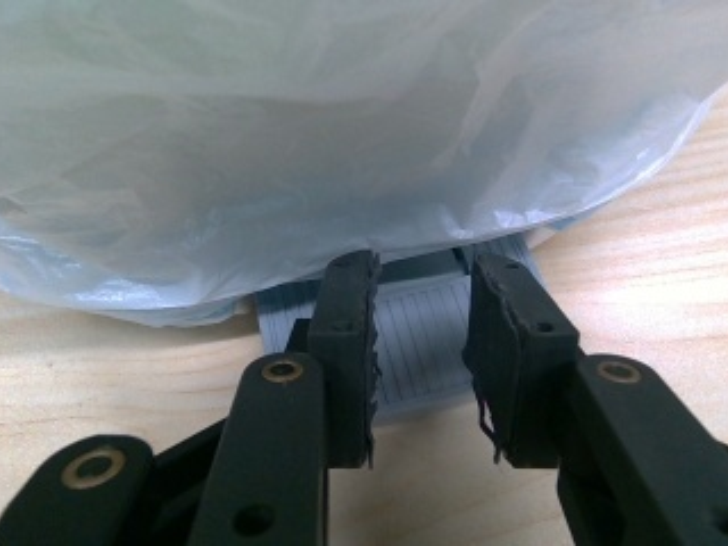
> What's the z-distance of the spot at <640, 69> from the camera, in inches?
Around 2.9in.
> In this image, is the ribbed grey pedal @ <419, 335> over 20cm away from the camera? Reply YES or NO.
NO
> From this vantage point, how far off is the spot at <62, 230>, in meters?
I'd estimate 0.083m.
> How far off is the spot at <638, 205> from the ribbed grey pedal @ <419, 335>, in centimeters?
Around 8.5cm, point to point.
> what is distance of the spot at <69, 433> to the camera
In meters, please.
About 0.115m from the camera.
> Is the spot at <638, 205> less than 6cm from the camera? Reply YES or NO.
NO
